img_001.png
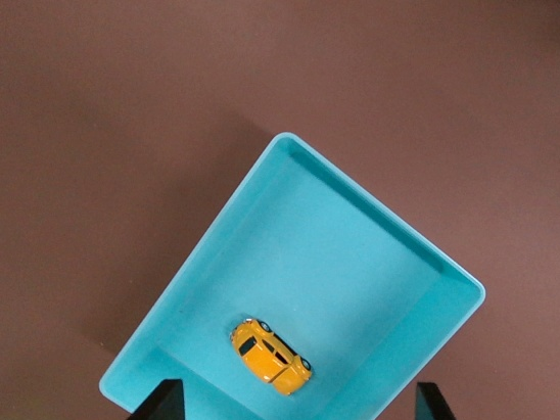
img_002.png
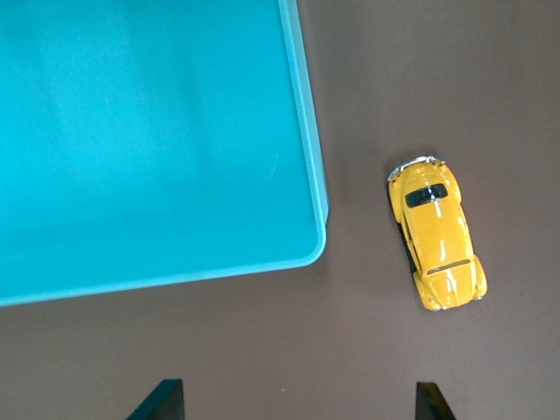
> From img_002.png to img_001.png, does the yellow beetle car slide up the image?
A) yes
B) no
B
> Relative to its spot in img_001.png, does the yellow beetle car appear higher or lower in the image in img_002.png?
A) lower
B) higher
B
